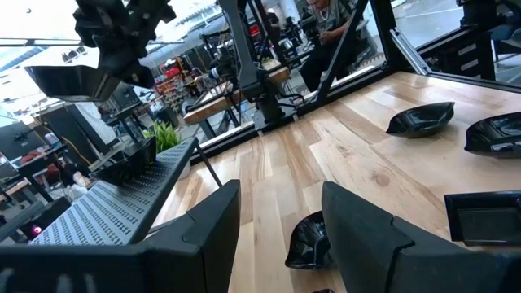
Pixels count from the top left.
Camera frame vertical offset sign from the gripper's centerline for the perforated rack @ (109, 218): Down
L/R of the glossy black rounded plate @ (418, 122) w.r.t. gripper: Right
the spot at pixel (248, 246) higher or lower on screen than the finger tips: Lower
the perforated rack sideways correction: 20.1 cm to the left
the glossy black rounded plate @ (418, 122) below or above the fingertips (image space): Above
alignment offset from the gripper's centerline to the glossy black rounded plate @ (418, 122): 23.7 cm to the right, 4.7 cm down
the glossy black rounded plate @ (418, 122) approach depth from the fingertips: 31.0 cm
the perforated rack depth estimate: 32.6 cm
